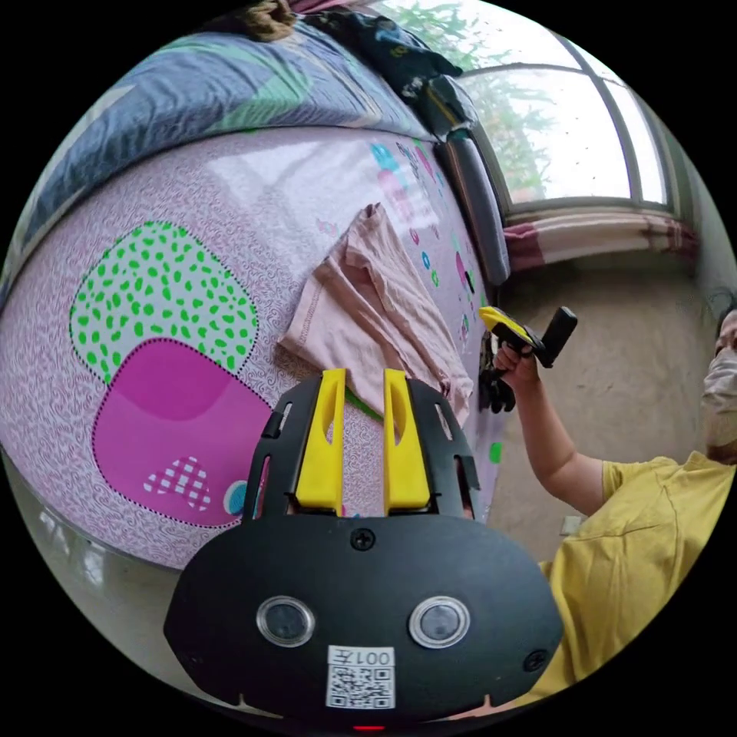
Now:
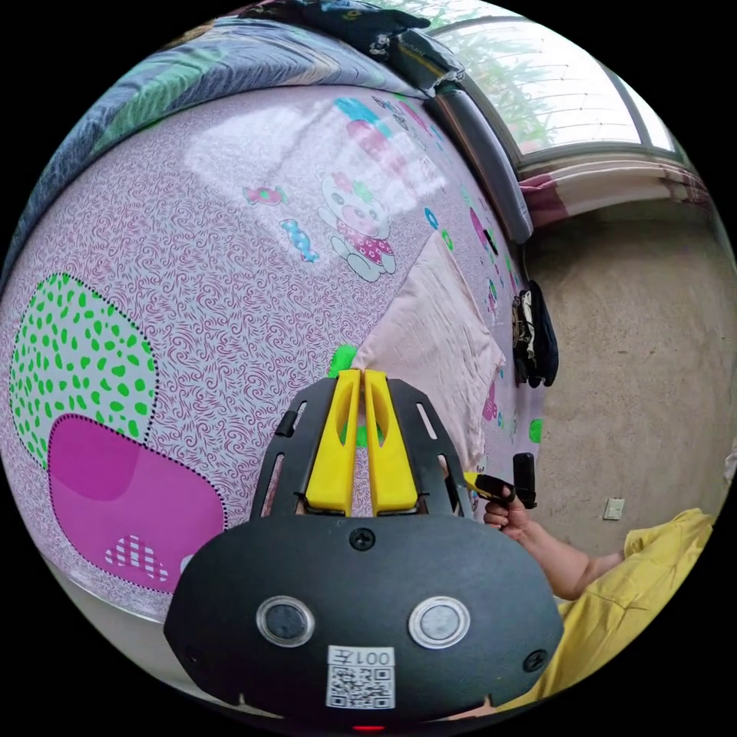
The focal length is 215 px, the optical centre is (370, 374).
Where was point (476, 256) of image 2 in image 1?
[455, 294]
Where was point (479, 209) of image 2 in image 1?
[464, 253]
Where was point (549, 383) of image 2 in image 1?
[509, 409]
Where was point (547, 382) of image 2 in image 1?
[507, 409]
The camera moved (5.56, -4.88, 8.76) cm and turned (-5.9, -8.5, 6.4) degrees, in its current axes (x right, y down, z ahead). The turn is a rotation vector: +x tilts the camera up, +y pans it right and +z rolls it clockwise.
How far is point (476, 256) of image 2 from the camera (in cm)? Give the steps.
Same point in image 1: (455, 294)
Lens distortion: too large to triangulate
Estimated depth ≈ 52.8 cm
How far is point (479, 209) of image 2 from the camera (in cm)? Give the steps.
Same point in image 1: (464, 253)
Lens distortion: too large to triangulate
Estimated depth ≈ 67.6 cm
